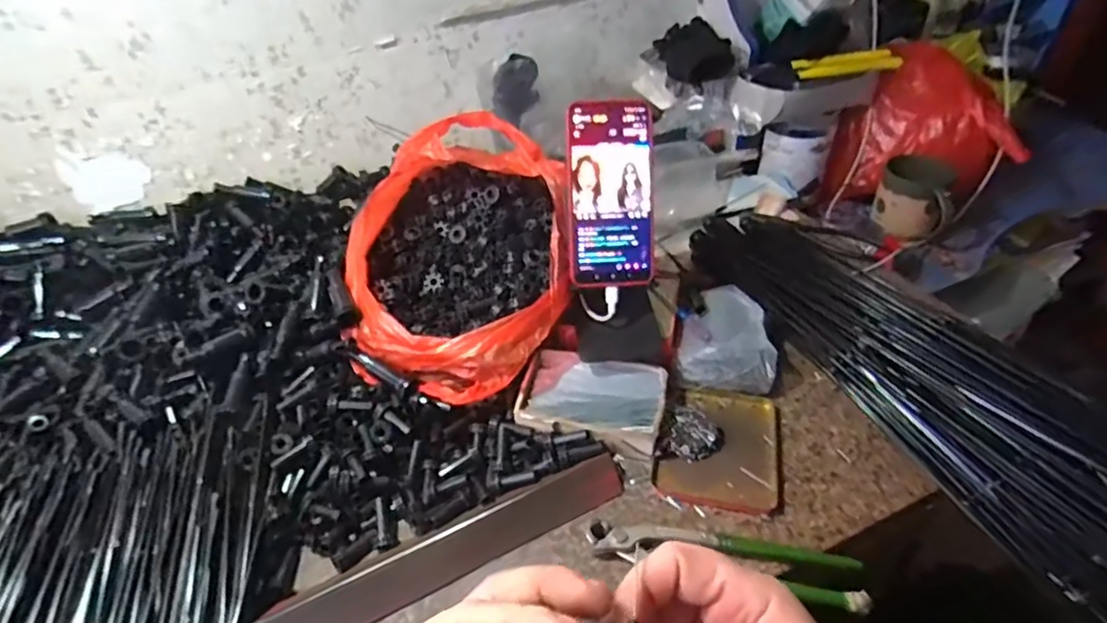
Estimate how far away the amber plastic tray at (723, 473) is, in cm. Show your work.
Opposite edges: (654, 466), (780, 466)
Actual span parallel to the image plane ≈ 11.2 cm
Span in pixels = 780 − 654 = 126 px
Focal length ≈ 590 px
Distance from the camera = focal length × actual span / span in pixels = 590 × 11.2 / 126 = 52.4 cm
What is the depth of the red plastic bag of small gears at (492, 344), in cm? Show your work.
Opposite edges: (459, 113), (459, 405)
Actual span parallel to the image plane ≈ 27.9 cm
Span in pixels = 405 − 113 = 292 px
Distance from the camera = focal length × actual span / span in pixels = 590 × 27.9 / 292 = 56.4 cm
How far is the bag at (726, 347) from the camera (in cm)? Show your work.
Opposite edges: (728, 286), (728, 391)
Actual span parallel to the image plane ≈ 10.5 cm
Span in pixels = 391 − 286 = 105 px
Distance from the camera = focal length × actual span / span in pixels = 590 × 10.5 / 105 = 59.0 cm
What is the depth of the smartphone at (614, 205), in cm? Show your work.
Opposite edges: (609, 99), (609, 287)
Actual span parallel to the image plane ≈ 16.9 cm
Span in pixels = 287 − 99 = 188 px
Distance from the camera = focal length × actual span / span in pixels = 590 × 16.9 / 188 = 53.0 cm
